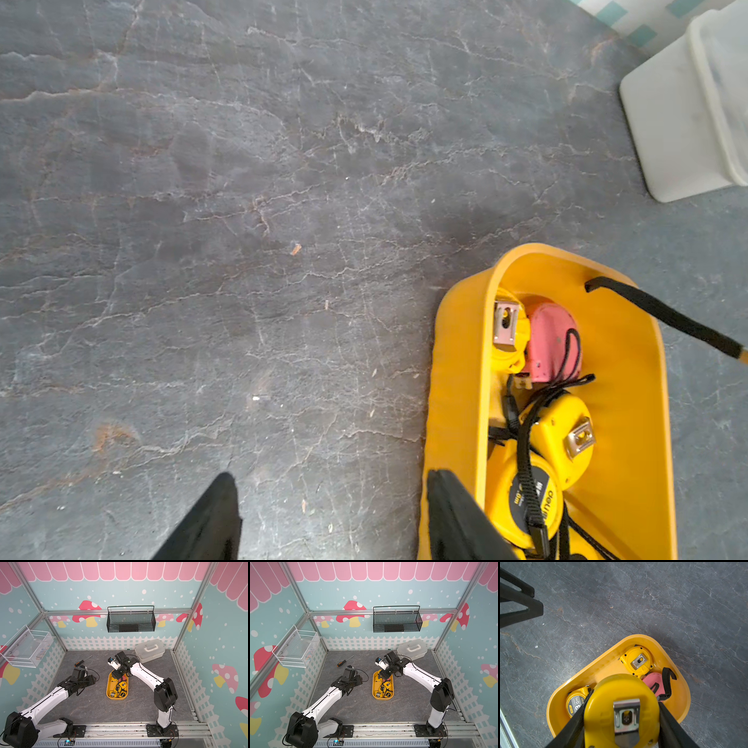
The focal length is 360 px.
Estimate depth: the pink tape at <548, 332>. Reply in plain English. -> The camera is 26.8cm from the pink tape at <548, 332>.
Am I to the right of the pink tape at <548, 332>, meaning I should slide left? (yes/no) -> no
